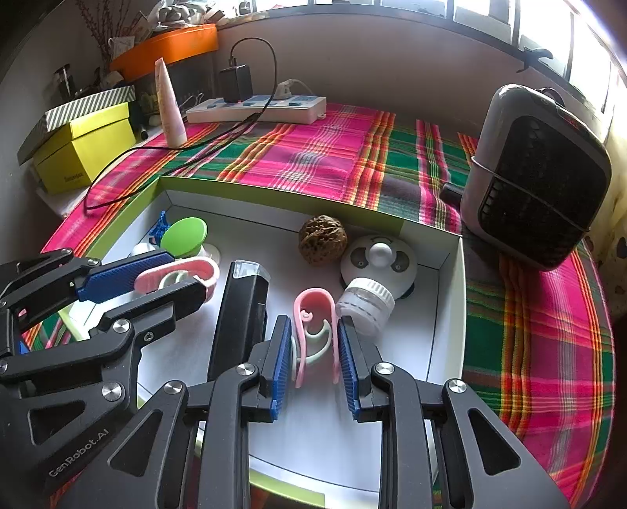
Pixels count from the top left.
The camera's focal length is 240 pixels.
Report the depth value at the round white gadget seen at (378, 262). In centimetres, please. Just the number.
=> 13
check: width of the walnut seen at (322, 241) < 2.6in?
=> yep
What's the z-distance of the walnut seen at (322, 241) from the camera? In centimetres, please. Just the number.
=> 13
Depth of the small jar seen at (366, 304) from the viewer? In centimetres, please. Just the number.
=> 11
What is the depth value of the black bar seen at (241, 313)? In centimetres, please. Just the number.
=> 11
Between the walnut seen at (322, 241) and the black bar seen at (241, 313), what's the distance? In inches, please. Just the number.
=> 2
